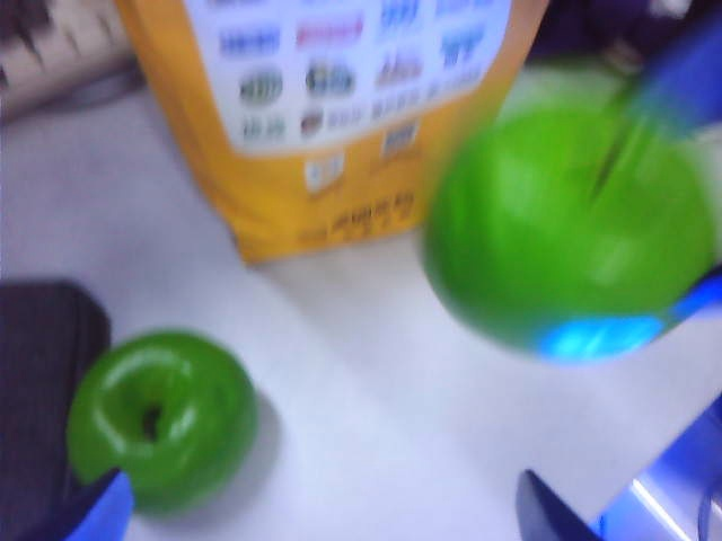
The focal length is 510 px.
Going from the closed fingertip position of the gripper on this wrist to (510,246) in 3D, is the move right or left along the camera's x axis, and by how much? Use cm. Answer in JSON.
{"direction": "right", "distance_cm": 4.5}

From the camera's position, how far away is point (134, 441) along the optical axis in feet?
0.679

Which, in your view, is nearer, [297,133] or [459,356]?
[297,133]

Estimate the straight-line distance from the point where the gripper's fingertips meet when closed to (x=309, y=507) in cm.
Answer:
18.9

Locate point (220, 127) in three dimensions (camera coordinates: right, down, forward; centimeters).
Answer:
(-6.0, -5.7, 20.4)

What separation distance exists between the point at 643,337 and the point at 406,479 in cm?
17.7

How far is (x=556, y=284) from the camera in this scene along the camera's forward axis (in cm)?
12.7

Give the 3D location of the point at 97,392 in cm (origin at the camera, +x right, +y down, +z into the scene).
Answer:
(-11.4, 5.1, 21.5)

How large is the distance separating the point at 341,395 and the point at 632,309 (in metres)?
0.192

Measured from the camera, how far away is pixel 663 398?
0.301 m

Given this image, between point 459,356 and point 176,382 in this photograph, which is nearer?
point 176,382

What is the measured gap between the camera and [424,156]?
259 millimetres

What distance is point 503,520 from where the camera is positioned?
26.6 cm

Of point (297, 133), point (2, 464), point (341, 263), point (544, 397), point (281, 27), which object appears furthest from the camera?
point (341, 263)

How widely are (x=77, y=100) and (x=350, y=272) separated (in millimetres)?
228

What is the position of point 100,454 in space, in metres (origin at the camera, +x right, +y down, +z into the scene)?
(-0.108, 0.073, 0.205)

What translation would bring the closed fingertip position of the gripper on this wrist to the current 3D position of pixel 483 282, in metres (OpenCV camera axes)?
(0.040, -0.035, 0.043)

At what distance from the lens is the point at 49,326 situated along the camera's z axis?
272 mm

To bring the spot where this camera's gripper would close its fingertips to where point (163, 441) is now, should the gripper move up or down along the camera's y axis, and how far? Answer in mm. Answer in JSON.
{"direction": "down", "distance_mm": 31}

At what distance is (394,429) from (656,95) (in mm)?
202

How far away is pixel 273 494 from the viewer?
265 millimetres

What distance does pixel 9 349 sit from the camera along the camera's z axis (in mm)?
264

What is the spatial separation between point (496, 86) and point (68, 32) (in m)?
0.294

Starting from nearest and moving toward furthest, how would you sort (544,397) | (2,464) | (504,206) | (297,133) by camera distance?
1. (504,206)
2. (297,133)
3. (2,464)
4. (544,397)

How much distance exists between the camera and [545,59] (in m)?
0.414

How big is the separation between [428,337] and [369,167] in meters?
0.112

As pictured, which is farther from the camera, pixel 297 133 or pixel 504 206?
pixel 297 133
